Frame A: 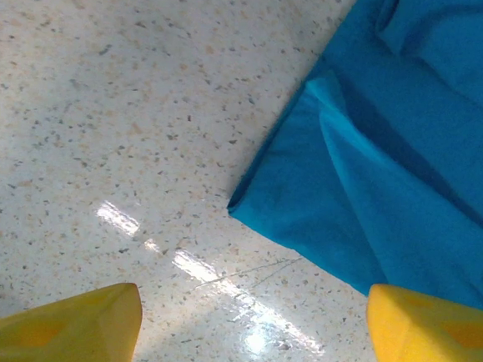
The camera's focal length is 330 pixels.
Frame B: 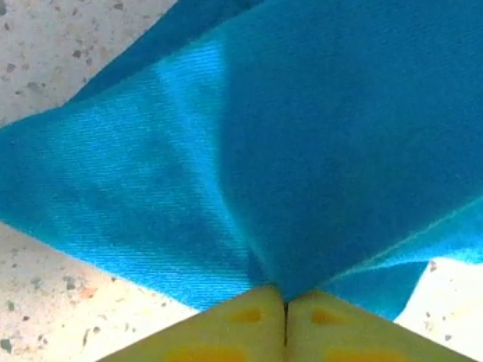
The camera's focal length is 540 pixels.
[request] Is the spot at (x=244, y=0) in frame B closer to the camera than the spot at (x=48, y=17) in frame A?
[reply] Yep.
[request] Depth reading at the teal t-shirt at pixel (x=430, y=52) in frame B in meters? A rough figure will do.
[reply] Around 0.11 m.
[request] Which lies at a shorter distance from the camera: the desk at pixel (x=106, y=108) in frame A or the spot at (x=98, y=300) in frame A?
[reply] The spot at (x=98, y=300) in frame A.
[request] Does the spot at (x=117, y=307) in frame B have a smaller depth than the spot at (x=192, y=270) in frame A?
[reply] Yep.
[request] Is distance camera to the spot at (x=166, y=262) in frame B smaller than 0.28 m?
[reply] Yep.
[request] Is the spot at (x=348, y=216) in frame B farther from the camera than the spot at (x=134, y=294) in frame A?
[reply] Yep.
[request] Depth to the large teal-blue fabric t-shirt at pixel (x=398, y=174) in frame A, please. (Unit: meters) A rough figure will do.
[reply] Around 0.20 m.
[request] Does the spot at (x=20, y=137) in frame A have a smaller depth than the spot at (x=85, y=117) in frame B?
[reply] Nope.
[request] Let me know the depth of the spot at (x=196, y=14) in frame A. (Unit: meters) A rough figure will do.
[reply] Around 0.18 m.
